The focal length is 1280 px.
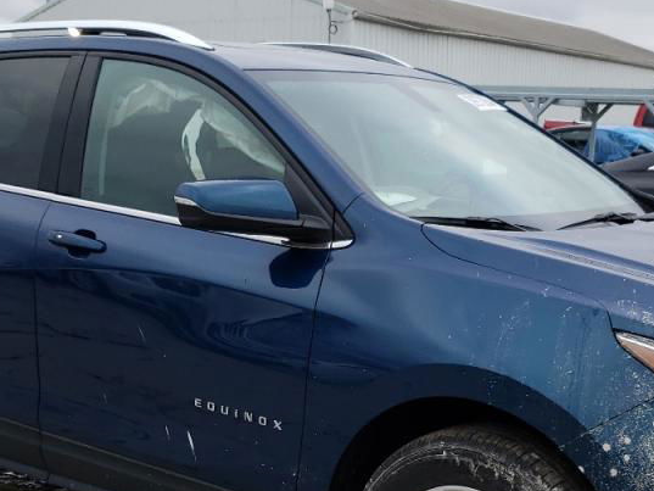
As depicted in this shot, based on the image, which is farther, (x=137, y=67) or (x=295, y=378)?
(x=137, y=67)

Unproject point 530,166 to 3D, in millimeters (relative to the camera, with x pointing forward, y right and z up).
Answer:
(4302, 685, 265)

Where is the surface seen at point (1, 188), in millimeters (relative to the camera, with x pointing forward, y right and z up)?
(4462, -1102, 189)

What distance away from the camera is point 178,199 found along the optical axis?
3607 mm

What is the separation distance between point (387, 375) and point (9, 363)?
1.57 meters

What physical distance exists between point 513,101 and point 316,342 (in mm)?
22706

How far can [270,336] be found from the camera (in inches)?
141

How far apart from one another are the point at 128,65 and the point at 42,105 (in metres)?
0.38

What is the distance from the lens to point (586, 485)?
10.0 feet

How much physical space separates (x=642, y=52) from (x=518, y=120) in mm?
56728

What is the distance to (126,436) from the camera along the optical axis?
396 centimetres

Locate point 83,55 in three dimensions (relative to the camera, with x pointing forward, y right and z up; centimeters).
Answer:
(444, -82, 63)

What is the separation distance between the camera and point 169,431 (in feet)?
12.6

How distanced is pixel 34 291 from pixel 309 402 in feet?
3.85

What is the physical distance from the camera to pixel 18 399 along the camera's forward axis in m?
4.30

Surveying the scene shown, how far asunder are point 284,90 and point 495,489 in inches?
58.6

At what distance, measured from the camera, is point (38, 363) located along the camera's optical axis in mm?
4208

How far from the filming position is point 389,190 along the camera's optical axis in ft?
12.2

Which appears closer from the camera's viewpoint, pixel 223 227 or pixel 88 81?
pixel 223 227

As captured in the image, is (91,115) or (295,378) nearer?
(295,378)

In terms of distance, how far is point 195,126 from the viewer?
13.3 feet
